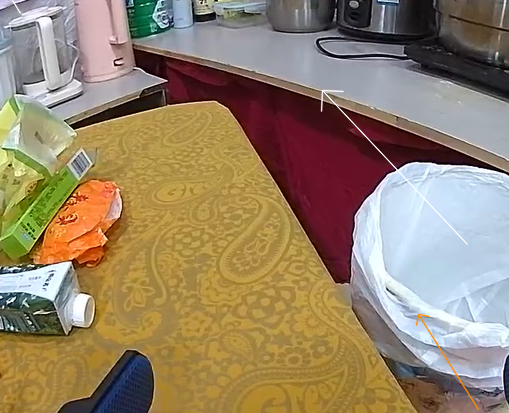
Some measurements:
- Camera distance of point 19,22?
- about 83.1cm
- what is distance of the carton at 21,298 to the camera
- about 31.0cm
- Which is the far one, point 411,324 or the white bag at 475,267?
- the white bag at 475,267
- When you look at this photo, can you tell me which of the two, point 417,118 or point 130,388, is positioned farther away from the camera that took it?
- point 417,118
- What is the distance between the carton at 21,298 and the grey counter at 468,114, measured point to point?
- about 59.3cm
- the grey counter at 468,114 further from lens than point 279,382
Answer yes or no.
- yes
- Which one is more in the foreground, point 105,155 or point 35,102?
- point 35,102
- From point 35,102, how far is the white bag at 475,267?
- about 54.7cm
